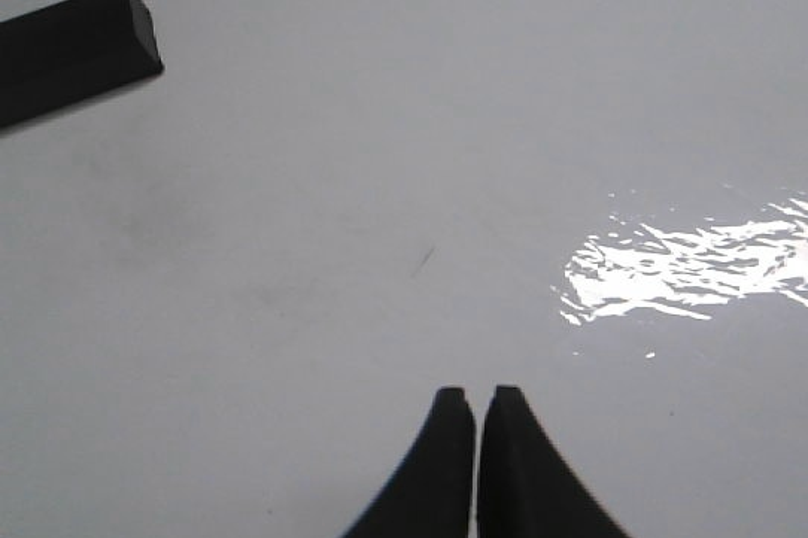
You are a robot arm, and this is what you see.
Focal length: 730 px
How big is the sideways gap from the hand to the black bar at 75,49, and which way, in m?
Maybe 0.210 m left.

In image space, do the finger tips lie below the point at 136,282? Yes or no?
Yes.

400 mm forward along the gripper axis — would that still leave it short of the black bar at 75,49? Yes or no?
no

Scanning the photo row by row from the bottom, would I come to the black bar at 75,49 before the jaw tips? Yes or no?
No.

